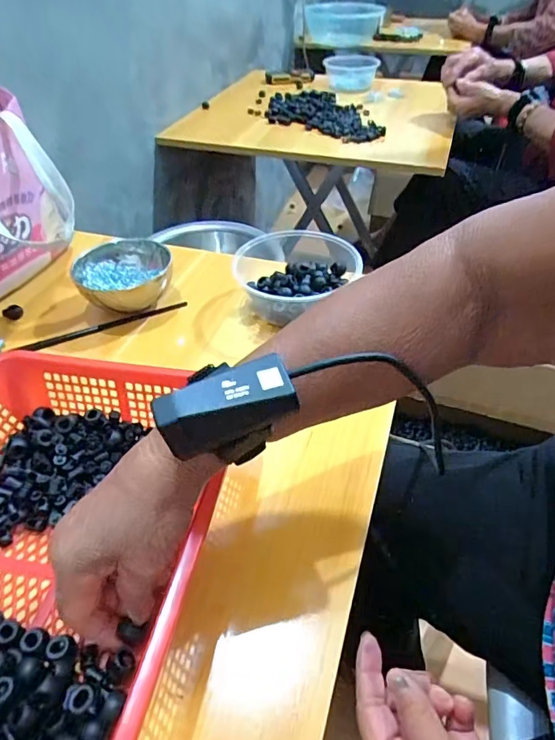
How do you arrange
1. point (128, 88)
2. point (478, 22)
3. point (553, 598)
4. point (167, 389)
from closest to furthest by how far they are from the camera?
point (553, 598) < point (167, 389) < point (128, 88) < point (478, 22)

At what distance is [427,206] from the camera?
3.641 feet

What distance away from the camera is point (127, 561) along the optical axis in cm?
26.2

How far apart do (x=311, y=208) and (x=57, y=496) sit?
0.999 metres

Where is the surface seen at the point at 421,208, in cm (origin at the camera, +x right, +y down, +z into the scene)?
(33.7, -37.7, 111.4)

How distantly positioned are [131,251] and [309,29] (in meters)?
1.334

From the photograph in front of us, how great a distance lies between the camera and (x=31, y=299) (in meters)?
0.584

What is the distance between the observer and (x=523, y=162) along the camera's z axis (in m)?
0.995

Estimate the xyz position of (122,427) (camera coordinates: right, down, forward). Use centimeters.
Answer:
(-13.0, 4.9, 39.9)

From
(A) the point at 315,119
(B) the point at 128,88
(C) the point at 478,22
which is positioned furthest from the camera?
(C) the point at 478,22

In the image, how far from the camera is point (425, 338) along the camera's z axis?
0.272 metres

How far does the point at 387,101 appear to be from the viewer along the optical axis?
47.22 inches

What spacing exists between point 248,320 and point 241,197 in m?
1.129

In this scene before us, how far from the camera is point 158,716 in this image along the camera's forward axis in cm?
27.6

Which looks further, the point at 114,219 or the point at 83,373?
the point at 114,219

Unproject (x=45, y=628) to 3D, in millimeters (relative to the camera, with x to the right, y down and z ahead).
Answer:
(-153, 171, 308)

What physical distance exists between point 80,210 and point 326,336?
794 mm

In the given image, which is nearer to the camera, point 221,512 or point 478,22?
point 221,512

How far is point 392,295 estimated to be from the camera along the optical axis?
274 millimetres

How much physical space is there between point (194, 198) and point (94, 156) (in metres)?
0.285

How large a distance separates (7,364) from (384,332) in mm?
314

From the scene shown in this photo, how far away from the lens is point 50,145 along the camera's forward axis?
0.824 m

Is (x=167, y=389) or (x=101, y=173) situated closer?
(x=167, y=389)
